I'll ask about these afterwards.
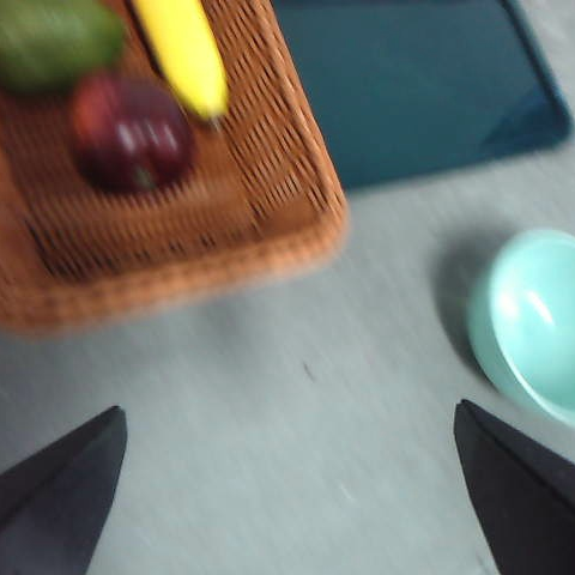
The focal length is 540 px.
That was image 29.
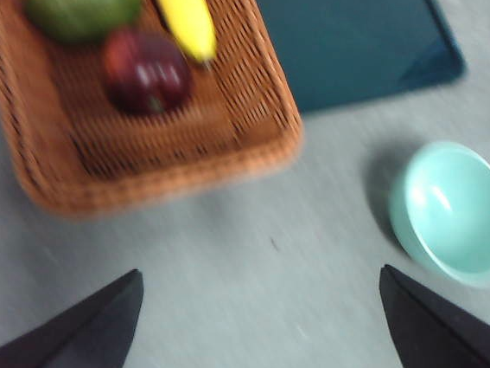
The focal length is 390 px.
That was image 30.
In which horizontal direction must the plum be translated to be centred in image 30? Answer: right
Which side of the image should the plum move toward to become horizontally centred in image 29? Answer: right
